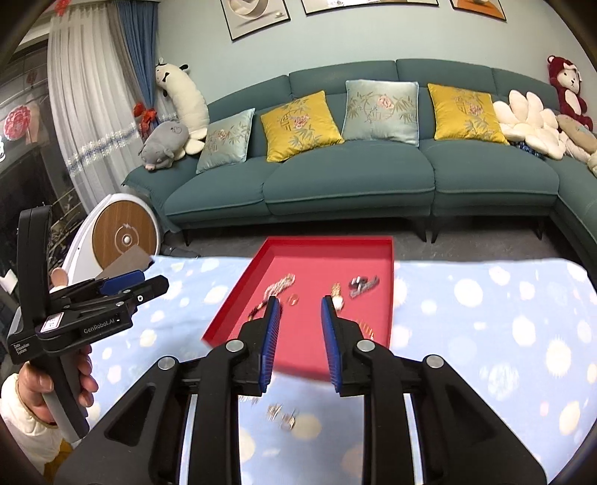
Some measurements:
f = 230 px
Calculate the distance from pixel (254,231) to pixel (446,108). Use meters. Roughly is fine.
1.32 meters
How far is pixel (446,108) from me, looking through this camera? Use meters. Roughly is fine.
0.85 meters
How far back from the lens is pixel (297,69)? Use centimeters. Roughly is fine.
125 centimeters
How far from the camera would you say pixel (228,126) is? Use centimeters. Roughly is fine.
129 centimeters
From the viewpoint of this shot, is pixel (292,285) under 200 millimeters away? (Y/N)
N
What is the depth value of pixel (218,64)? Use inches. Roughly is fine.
53 inches
